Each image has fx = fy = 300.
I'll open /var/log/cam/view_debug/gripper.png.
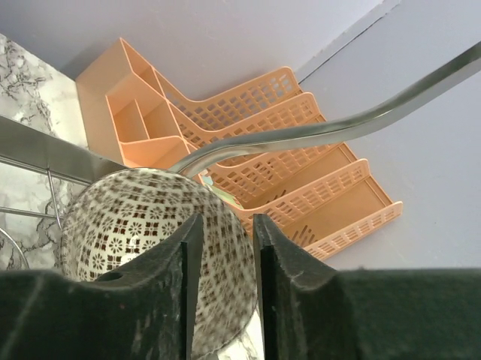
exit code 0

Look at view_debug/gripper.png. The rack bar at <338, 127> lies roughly 0.106 m from the fingertips.
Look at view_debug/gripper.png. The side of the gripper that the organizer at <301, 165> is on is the right.
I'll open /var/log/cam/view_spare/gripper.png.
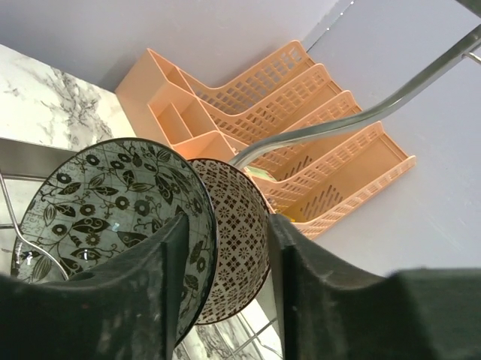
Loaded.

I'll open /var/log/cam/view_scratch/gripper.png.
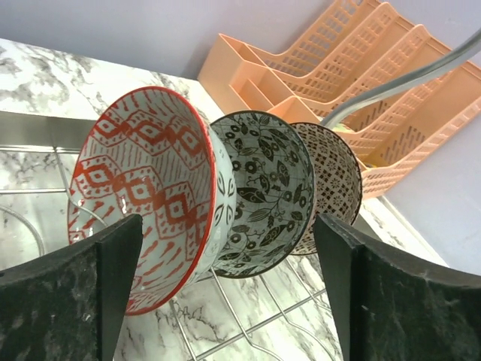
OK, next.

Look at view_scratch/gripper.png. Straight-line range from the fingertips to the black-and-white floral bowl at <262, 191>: 0.103 m.
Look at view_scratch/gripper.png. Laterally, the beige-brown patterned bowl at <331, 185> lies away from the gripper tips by 0.083 m right.
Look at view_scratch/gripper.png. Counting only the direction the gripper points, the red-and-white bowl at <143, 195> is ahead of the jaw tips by 0.040 m.
